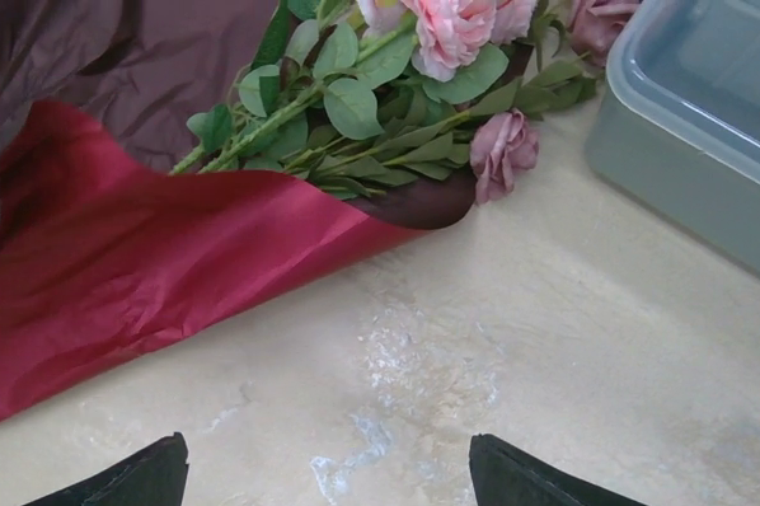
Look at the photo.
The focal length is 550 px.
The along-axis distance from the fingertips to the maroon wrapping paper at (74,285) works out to 18.6 centimeters.
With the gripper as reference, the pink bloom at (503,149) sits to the right.
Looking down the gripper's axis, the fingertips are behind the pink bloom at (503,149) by 21.0 centimeters.
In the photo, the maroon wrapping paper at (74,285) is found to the left of the gripper.
